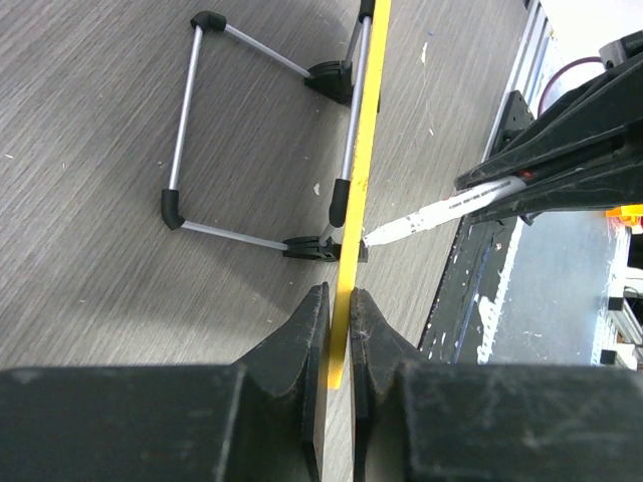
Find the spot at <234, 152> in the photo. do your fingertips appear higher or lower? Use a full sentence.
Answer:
In the photo, the fingertips appear lower than the spot at <234, 152>.
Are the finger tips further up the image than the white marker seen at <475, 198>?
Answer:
No.
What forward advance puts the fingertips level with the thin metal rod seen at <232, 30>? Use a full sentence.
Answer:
Projected onto the approach axis, the distance from the fingertips to the thin metal rod seen at <232, 30> comes to 24.2 cm.
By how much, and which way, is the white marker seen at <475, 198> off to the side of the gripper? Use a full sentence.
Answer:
For the fingers to line up with the white marker seen at <475, 198>, the hand should shift 6.1 cm to the right.
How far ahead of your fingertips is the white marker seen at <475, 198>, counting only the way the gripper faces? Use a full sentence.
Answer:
Counting only the direction the gripper points, the white marker seen at <475, 198> is ahead of the jaw tips by 5.7 cm.
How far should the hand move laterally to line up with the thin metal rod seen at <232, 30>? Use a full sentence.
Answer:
The lateral move that lines the hand up with the thin metal rod seen at <232, 30> is 7.9 cm to the left.
